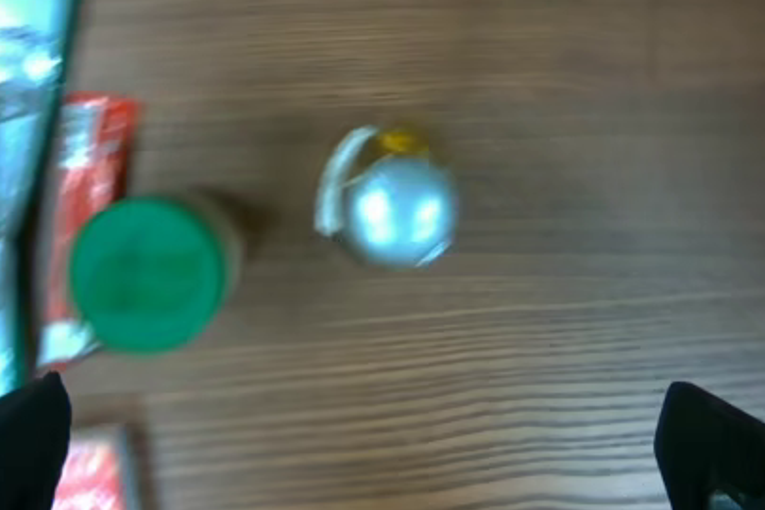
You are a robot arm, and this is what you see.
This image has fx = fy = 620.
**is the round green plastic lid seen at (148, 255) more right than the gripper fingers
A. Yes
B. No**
B. No

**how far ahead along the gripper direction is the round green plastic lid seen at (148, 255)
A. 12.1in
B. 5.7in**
B. 5.7in

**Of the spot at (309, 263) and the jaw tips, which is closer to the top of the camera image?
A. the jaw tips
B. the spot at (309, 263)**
B. the spot at (309, 263)

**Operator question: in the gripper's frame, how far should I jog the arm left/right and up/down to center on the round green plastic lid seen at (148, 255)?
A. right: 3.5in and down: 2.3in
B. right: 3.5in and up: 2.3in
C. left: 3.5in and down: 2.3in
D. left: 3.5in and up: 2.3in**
C. left: 3.5in and down: 2.3in

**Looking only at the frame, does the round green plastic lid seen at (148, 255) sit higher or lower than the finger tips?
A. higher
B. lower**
A. higher

